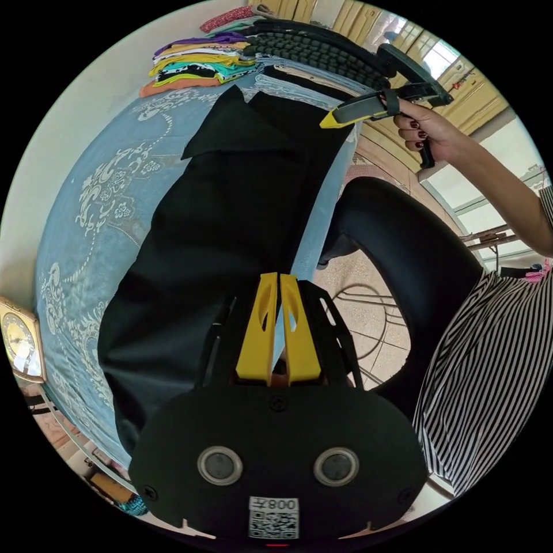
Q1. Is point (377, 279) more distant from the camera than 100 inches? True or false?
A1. false

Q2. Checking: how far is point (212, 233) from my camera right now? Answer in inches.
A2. about 11 inches

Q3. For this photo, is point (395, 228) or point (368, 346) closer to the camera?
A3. point (395, 228)

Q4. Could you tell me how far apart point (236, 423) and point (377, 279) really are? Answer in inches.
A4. about 51 inches

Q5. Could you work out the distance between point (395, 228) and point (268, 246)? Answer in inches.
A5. about 10 inches

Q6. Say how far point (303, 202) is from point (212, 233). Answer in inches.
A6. about 7 inches

